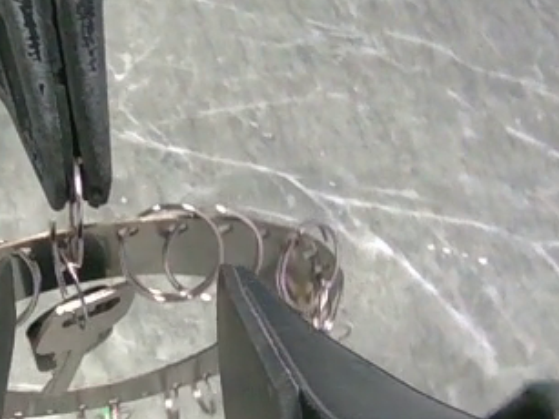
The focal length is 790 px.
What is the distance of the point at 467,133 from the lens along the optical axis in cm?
52.8

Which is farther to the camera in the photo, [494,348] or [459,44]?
[459,44]

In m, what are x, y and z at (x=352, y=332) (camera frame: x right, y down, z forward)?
(0.037, 0.066, 0.442)

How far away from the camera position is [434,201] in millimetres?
496

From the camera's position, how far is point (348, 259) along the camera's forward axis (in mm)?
464

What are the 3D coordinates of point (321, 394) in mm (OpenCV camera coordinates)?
(4, 19, 85)

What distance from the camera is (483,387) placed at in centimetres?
43.9

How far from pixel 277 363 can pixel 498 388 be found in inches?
14.61

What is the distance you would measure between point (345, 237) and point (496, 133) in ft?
0.43

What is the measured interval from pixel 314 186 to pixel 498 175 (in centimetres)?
11.6

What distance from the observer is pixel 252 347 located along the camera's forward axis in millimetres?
104

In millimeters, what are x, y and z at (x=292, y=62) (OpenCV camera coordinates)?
(7, -98, 536)

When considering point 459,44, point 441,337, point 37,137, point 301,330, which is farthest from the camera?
point 459,44

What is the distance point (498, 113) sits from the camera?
0.54 m

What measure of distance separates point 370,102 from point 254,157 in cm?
9.1

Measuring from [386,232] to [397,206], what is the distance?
2.0 centimetres

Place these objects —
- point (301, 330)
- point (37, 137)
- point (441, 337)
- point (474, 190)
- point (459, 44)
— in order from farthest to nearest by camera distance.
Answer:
point (459, 44) → point (474, 190) → point (441, 337) → point (37, 137) → point (301, 330)

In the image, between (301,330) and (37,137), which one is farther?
(37,137)

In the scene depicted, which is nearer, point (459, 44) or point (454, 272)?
point (454, 272)

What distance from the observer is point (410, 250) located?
47.6 centimetres

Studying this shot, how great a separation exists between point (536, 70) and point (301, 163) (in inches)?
7.32

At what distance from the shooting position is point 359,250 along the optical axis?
470 mm

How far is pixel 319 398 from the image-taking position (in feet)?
0.28
